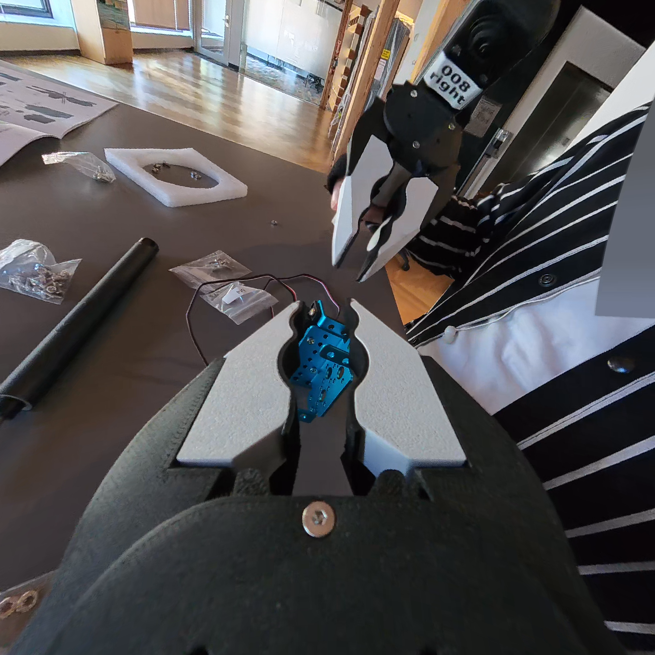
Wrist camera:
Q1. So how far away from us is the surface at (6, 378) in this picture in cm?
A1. about 14.7 centimeters

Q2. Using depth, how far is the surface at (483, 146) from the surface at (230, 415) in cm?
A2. about 555.8 centimeters

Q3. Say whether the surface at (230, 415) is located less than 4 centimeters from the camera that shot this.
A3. no

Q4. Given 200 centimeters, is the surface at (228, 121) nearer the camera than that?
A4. no

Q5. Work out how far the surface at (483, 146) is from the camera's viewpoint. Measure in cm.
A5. about 421.8 centimeters

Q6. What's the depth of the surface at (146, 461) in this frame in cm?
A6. about 6.4 centimeters

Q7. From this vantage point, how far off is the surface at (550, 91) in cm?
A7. about 379.6 centimeters

